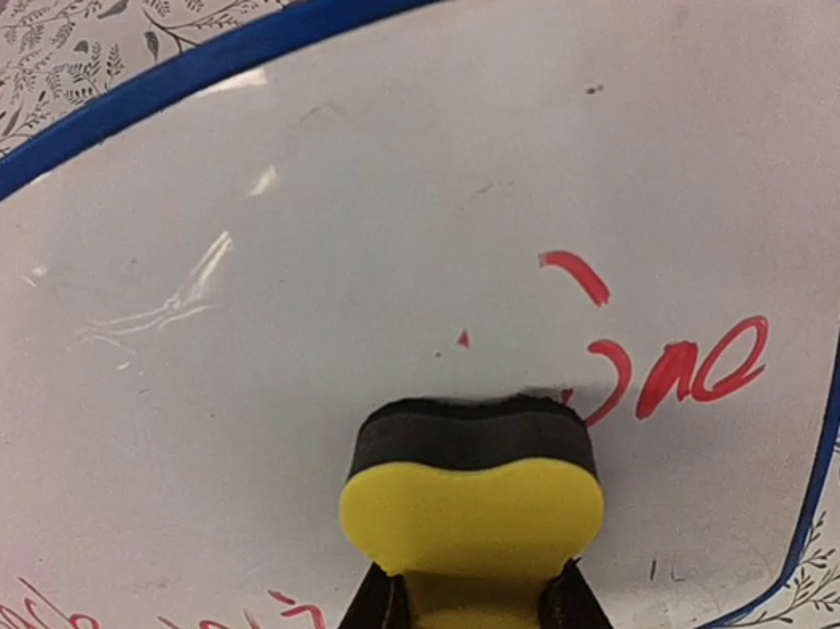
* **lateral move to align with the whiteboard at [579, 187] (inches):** right by 0.6
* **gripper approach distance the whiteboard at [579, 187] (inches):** 0.4
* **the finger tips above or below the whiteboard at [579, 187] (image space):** below
